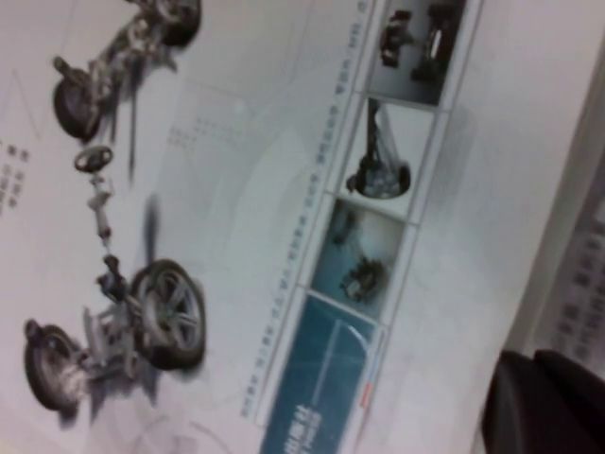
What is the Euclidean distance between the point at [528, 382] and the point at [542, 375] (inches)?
Close to 0.2 inches.
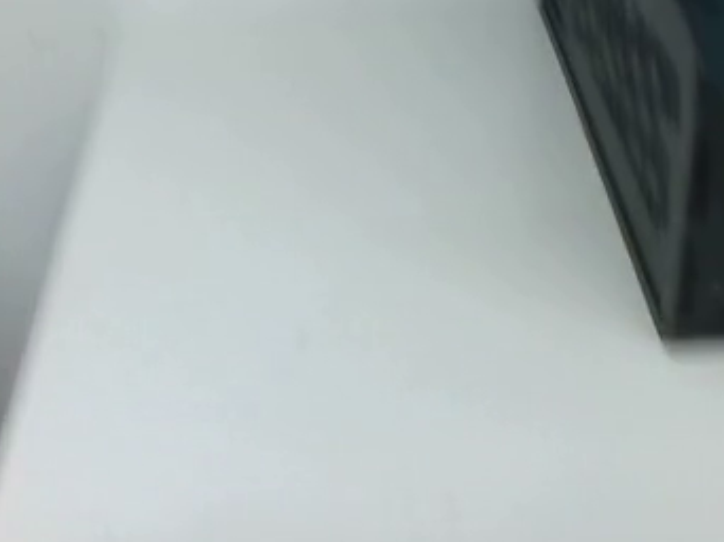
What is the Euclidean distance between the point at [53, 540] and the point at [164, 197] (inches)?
Close to 6.7 inches.
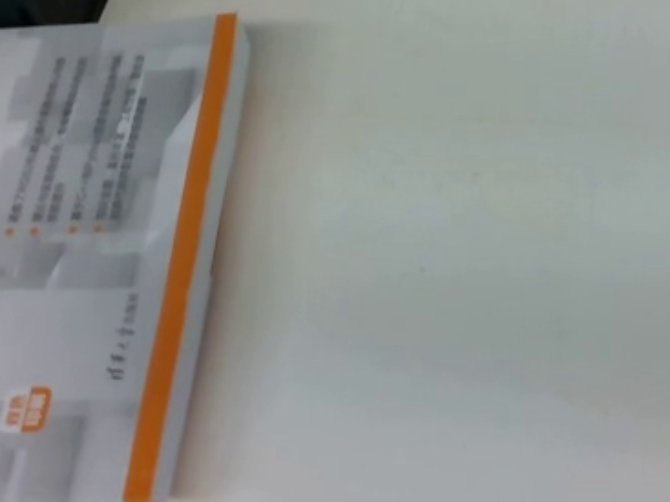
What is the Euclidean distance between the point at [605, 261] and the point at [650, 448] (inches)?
Close to 2.5 inches.
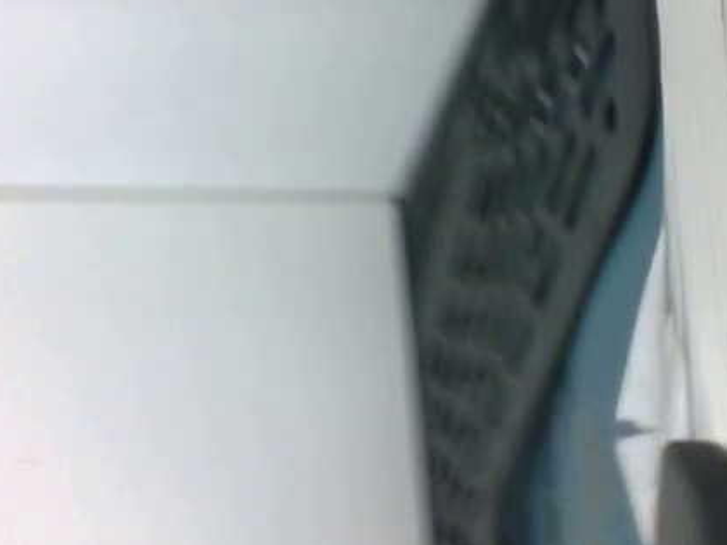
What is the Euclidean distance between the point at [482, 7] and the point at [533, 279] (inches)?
Close to 3.9 inches.
